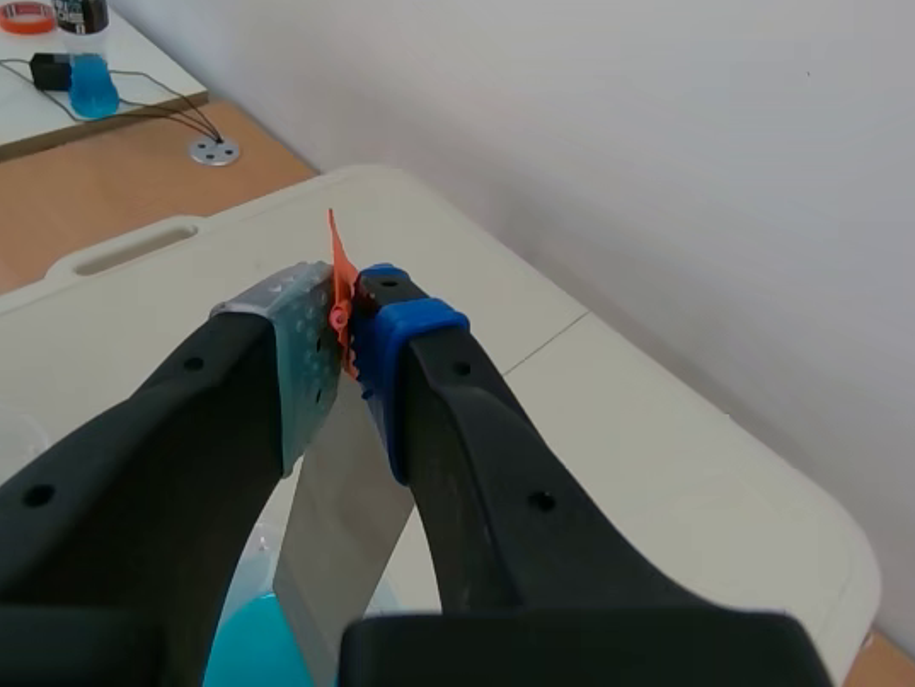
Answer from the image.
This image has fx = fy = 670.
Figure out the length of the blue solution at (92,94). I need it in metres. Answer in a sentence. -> The estimated length of the blue solution at (92,94) is 0.090 m.
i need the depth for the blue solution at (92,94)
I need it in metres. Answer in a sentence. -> Along the camera's viewing axis, the blue solution at (92,94) is 0.978 m out.
